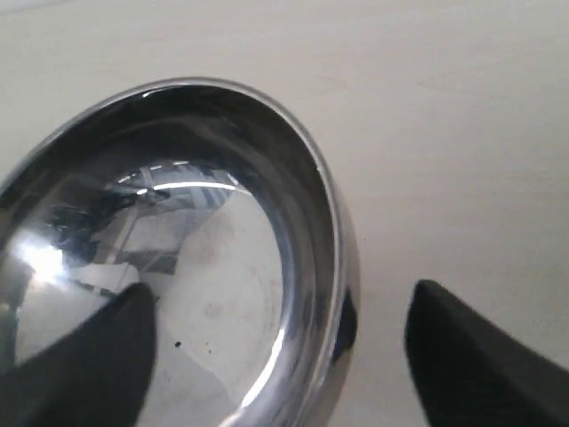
Q: Which one is closer to the lens, the spot at x=257, y=51 or the spot at x=564, y=301, in this image?
A: The spot at x=564, y=301
Q: I want to know how far the spot at x=365, y=329 is from the camera. Give it in cm.
A: 15.5 cm
Q: How far off is the spot at x=390, y=124 from whoever took this picture? Give it in cm.
A: 19.2 cm
Q: What distance separates the spot at x=388, y=41 from the camera? Give it in cm.
A: 21.6 cm
Q: Could you figure out which of the spot at x=161, y=114 and the spot at x=76, y=340 is farther away?
A: The spot at x=161, y=114
Q: dist the spot at x=390, y=124 to the spot at x=76, y=340? Give it in cm.
A: 15.0 cm
